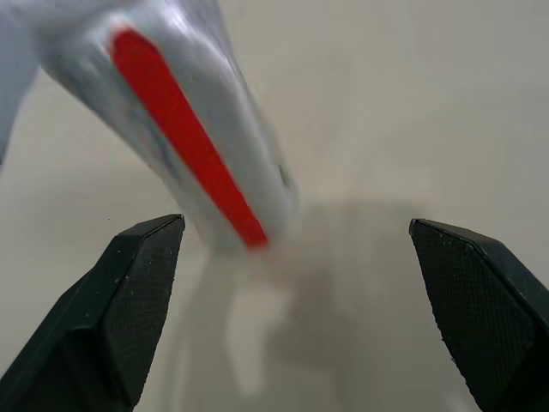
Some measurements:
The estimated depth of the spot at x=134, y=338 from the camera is 6.8 centimetres.
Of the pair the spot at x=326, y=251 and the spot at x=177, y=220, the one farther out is the spot at x=326, y=251.
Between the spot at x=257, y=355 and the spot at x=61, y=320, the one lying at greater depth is the spot at x=257, y=355.
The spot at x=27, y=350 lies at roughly 5.7 centimetres from the camera.
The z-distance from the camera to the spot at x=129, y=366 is 6.6 centimetres.
